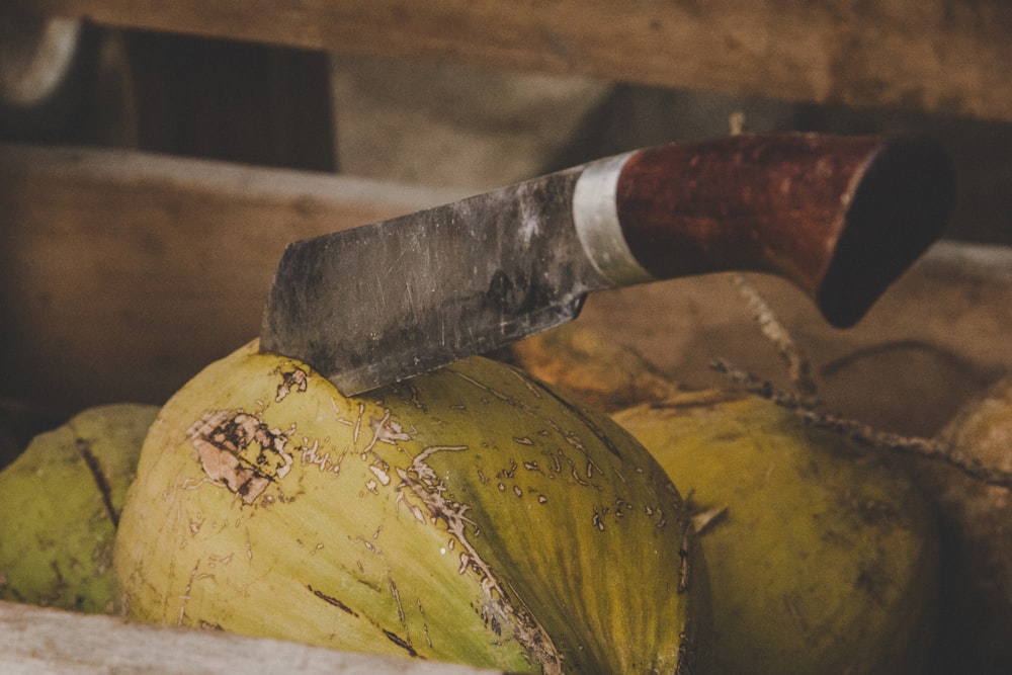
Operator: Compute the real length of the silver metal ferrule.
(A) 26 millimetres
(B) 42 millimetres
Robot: B
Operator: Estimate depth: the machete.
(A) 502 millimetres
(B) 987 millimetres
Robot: A
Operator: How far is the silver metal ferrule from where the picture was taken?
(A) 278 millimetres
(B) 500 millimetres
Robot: B
